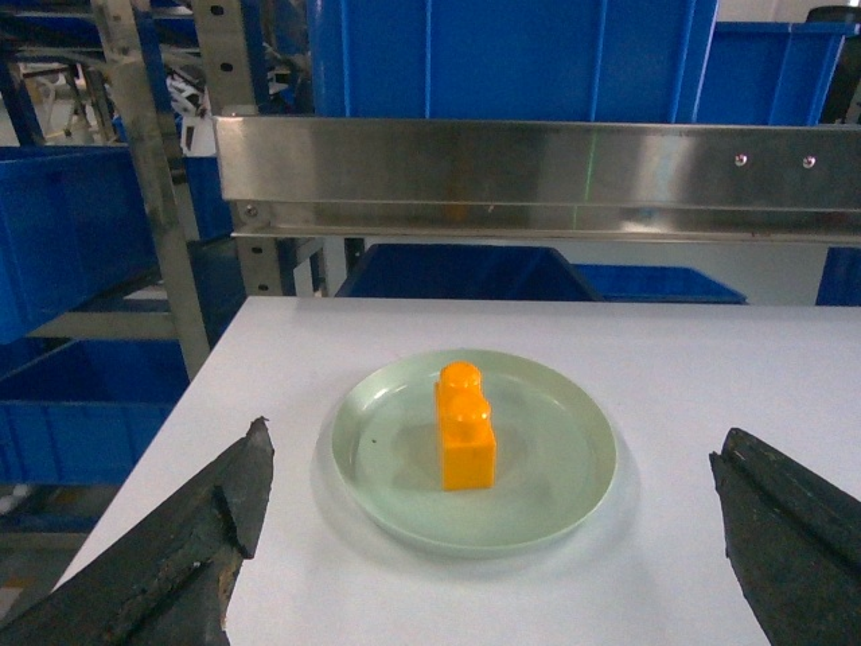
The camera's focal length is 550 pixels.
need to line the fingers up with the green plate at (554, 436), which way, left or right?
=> Going by the photo, right.
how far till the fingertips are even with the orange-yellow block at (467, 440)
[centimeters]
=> Still 16.3 centimeters.
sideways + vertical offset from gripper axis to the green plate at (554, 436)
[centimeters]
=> Go 6.9 centimeters right and 17.7 centimeters down.
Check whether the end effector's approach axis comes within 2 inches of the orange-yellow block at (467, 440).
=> No.
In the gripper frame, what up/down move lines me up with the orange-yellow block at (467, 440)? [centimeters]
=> You'd move 14.1 centimeters down.
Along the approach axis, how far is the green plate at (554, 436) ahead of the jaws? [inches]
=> 8.2 inches more.
